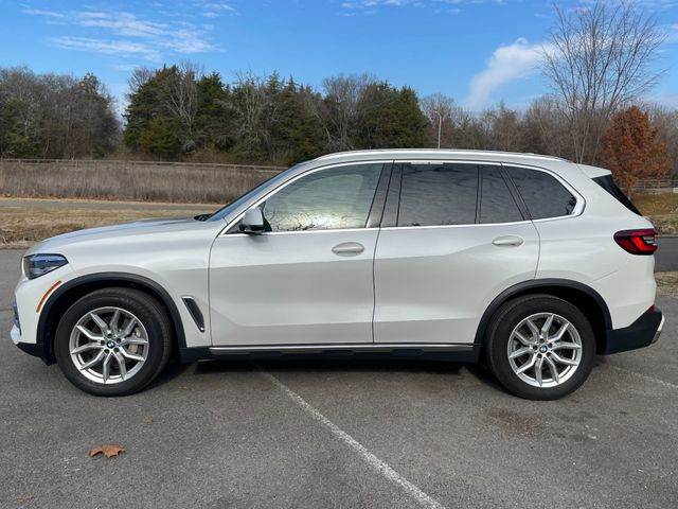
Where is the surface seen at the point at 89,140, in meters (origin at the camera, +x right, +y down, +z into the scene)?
(-35.51, -16.21, 76.19)

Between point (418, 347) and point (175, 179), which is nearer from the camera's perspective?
point (418, 347)

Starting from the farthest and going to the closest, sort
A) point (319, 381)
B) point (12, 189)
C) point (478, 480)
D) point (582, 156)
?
point (12, 189) > point (582, 156) > point (319, 381) > point (478, 480)

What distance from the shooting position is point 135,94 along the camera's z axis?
73.4m

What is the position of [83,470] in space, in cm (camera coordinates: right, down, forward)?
(-145, 122, 304)

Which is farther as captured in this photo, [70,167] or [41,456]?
[70,167]

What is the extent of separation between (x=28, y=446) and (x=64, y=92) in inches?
3397

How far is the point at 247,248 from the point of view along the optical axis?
3924 mm

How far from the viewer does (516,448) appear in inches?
132

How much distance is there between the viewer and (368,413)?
3816mm

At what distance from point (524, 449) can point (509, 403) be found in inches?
27.4

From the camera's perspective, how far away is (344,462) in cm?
314

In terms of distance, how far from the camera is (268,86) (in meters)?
68.6

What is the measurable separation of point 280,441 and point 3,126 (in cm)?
7366

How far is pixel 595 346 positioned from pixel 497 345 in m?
0.79

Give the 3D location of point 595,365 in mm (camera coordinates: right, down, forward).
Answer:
(2369, 1021, 4938)

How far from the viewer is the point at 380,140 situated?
216 ft

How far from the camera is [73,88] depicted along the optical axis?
7881 cm

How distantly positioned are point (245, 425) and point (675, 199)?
4615 cm

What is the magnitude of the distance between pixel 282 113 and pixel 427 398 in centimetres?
6542

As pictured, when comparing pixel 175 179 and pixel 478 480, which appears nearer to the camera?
pixel 478 480

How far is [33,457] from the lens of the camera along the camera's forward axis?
3162 mm

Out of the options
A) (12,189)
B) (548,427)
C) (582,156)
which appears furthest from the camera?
(12,189)
